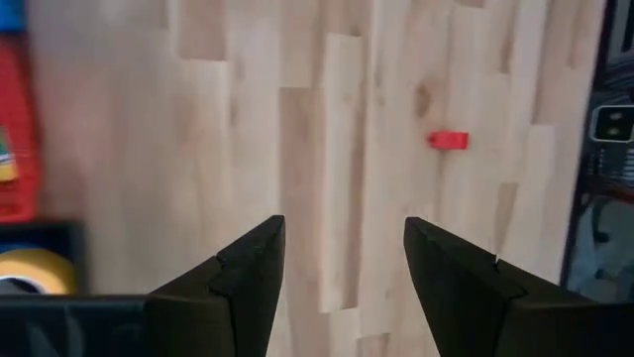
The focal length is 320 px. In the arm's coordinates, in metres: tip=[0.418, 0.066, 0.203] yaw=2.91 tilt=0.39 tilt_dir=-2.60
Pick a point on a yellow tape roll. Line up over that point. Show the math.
Yellow tape roll: pixel (30, 272)
Where the gripper would land: (270, 186)
Gap right in the image ≈ -0.163 m
Gap up in the image ≈ -0.046 m
Image right, in the arm's axes = (cos(yaw), sin(yaw)) = (cos(2.91), sin(2.91)) = (-0.973, 0.230)
Image up, in the arm's axes = (-sin(yaw), cos(yaw)) = (-0.230, -0.973)
Move = gap right × image right + gap up × image up = -0.163 × (-0.973, 0.230) + (-0.046) × (-0.230, -0.973) = (0.169, 0.007) m
Goal = tip + move = (0.418, 0.066) + (0.169, 0.007) = (0.587, 0.073) m
Distance to move = √(0.169² + 0.007²) = 0.169 m
Lined up before the move (within 0.02 m)? 0.169 ≥ 0.02, so no
